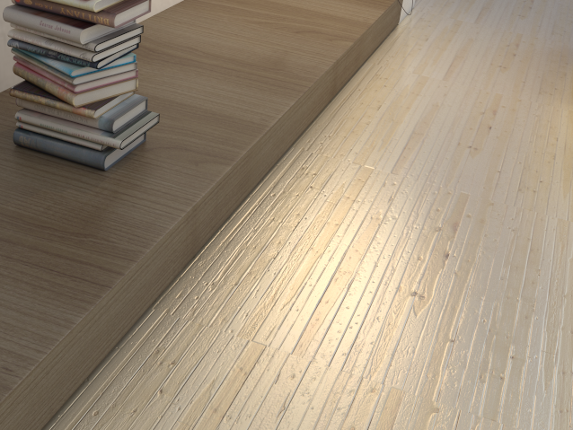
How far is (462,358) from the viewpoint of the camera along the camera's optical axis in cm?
170

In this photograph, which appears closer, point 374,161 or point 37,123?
point 37,123

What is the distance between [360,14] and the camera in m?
3.20

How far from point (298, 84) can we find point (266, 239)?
26.3 inches

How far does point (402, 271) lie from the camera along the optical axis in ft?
6.40

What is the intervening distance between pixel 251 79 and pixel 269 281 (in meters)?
0.84

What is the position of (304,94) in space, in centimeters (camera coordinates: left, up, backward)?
(-5, 37, -242)

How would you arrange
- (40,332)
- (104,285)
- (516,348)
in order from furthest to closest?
(516,348) → (104,285) → (40,332)

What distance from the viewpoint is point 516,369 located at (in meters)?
1.69

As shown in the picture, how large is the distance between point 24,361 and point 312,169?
121cm

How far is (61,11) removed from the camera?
1.74 metres

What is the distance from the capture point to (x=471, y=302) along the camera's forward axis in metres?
1.87

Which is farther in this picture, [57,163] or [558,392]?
[57,163]

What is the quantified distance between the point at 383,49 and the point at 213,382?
2149 millimetres

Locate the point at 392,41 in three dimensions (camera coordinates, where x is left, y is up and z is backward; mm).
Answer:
(-470, 766, -3472)

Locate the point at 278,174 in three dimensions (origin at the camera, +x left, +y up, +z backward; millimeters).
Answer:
(22, 117, -2302)

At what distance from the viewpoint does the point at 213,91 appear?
2.36 m

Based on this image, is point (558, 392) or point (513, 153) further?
point (513, 153)

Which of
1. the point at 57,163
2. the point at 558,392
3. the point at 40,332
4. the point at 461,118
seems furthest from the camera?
the point at 461,118

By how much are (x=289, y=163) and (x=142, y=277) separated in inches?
33.3

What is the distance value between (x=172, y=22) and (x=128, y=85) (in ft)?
3.29

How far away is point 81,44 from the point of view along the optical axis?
174 centimetres

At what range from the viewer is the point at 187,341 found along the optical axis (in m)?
1.65
